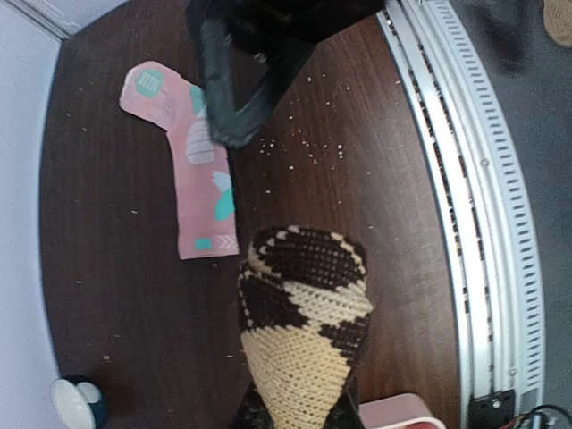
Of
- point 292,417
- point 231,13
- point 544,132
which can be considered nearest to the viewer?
point 292,417

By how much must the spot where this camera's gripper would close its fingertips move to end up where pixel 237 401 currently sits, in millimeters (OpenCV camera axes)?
(-78, 189, 263)

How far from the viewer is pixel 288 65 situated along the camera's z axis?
13.6 cm

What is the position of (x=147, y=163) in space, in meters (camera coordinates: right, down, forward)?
(-0.225, -0.093, 0.417)

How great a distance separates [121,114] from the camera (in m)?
0.44

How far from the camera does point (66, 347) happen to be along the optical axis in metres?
0.42

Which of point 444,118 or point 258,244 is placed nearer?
point 258,244

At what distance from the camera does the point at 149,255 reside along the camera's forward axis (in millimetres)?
400

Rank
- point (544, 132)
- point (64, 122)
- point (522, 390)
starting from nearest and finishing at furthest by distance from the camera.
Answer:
point (522, 390) < point (544, 132) < point (64, 122)

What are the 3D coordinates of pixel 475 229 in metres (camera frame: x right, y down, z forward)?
(0.220, 0.007, 0.322)

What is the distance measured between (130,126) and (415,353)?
537mm

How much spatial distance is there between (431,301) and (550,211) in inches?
8.21

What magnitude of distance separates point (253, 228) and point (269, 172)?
0.07 metres

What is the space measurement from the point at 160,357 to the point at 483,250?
46.2cm

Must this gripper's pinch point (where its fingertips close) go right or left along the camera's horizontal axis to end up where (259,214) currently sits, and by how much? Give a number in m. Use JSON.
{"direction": "left", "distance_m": 0.044}

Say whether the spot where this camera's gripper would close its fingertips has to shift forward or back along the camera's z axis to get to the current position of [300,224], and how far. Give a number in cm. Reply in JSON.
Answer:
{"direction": "forward", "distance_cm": 27.0}

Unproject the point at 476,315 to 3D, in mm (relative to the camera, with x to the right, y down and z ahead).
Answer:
(223, 113, 311)

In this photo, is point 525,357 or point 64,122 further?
point 64,122

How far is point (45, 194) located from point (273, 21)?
0.61 m

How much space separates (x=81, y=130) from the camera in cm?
46.1

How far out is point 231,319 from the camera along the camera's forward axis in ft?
1.21

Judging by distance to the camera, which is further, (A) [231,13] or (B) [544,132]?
(B) [544,132]

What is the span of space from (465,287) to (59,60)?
3.139 feet

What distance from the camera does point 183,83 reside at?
408mm

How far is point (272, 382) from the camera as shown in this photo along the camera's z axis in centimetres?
6.6

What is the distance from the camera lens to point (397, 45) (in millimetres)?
361

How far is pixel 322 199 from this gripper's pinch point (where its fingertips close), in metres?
0.28
